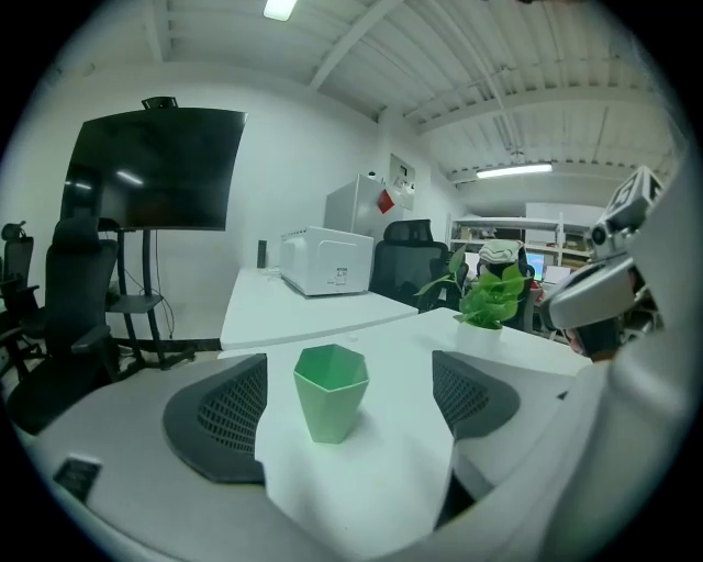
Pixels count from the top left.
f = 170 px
Between pixel x=278, y=314 and pixel x=212, y=179, the one that lies farther from the camera is pixel x=212, y=179.
Of pixel x=219, y=224 and pixel x=378, y=222, the one sitting further away is pixel x=378, y=222.
Seen from the camera, pixel x=475, y=337 lies at a depth of 10.9 inches.
Between pixel x=221, y=199 and pixel x=395, y=256, the one more in the foreground is pixel x=221, y=199.
